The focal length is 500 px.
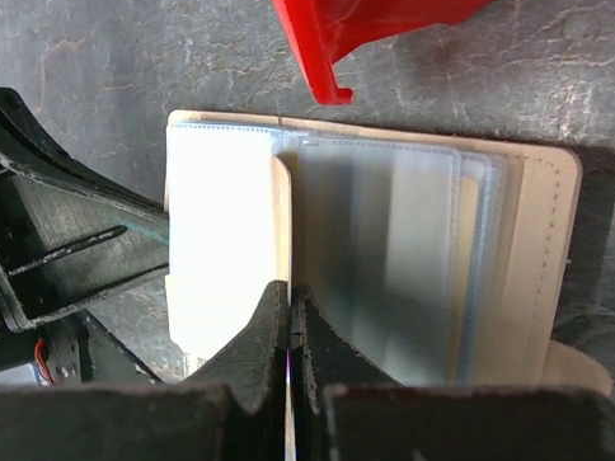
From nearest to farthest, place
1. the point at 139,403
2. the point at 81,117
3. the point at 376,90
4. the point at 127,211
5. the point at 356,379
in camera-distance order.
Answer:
the point at 139,403, the point at 356,379, the point at 376,90, the point at 127,211, the point at 81,117

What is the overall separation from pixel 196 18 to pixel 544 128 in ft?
0.481

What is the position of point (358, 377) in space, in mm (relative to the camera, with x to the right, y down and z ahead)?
(8, 24, 81)

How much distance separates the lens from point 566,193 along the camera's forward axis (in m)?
0.109

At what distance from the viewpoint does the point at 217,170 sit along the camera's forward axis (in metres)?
0.181

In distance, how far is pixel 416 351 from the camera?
0.141m

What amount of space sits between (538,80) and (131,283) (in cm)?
16.6

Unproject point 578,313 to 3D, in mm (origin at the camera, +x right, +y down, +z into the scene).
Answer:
(62, 19, 114)

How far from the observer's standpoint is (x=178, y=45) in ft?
0.701

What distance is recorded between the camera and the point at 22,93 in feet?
1.243

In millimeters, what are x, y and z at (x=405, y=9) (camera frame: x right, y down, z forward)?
(20, -44, 100)

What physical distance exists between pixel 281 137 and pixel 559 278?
0.309 ft

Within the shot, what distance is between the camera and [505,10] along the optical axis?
0.379ft

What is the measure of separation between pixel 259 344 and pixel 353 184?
0.223 feet

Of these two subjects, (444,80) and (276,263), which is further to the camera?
(276,263)

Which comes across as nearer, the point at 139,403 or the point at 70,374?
the point at 139,403

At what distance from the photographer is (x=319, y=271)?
0.534 ft

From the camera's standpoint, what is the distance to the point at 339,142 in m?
0.150

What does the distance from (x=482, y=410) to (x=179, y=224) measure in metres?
0.169

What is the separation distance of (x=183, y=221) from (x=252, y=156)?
39mm

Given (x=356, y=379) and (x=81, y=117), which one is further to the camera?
(x=81, y=117)

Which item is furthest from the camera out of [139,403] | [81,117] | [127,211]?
[81,117]

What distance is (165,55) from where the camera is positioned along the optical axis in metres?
0.223
